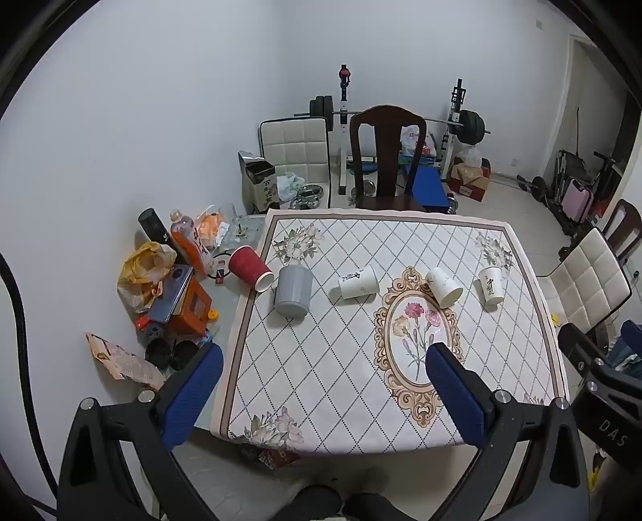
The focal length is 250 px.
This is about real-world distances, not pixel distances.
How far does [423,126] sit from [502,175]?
6.963ft

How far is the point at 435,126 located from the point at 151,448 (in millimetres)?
2798

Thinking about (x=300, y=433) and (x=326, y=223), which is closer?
(x=300, y=433)

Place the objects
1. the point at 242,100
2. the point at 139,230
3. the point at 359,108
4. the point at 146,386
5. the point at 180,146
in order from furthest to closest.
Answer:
the point at 359,108
the point at 242,100
the point at 180,146
the point at 139,230
the point at 146,386

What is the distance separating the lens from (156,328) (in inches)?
21.50

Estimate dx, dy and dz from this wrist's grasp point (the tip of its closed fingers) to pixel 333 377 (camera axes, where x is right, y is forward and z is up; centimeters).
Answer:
(2.2, 37.9, -19.8)

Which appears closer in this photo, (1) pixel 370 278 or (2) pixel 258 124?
(1) pixel 370 278

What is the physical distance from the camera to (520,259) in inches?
26.31

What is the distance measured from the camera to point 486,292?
57.3 cm

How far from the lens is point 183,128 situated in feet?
2.128

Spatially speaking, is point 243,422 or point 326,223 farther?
point 326,223

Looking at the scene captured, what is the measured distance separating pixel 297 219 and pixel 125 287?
0.589 meters

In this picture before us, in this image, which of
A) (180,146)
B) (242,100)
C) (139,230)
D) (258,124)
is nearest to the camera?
(139,230)

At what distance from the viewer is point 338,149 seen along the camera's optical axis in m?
2.292

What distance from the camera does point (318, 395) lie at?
1.596ft

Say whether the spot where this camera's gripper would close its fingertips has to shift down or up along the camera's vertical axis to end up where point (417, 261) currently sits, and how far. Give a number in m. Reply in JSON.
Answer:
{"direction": "up", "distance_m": 0.065}

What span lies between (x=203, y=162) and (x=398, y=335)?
911 mm

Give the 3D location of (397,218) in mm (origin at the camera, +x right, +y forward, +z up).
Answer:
(253, 808, 184)

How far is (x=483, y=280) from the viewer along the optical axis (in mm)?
592

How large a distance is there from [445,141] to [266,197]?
189.9 centimetres

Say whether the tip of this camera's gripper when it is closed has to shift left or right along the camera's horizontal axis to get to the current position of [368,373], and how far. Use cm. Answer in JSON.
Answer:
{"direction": "right", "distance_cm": 9.9}

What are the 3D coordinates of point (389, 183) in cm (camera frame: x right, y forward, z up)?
(39.1, 135.4, 52.5)

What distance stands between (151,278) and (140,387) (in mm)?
313

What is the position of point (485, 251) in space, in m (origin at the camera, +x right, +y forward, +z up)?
(0.546, 0.701, 0.070)

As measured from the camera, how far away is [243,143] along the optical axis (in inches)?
45.43

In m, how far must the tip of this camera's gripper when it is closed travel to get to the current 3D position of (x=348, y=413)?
0.423

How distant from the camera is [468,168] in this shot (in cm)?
190.5
